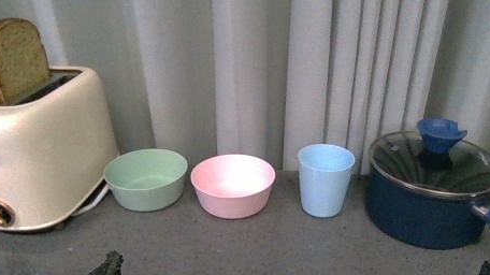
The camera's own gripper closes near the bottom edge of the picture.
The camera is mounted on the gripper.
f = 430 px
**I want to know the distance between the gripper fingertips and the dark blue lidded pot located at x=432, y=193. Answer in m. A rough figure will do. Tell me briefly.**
That's about 0.43 m.

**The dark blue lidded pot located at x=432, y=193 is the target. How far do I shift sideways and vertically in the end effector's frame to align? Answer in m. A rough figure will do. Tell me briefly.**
It's 0.19 m to the right and 0.19 m down.

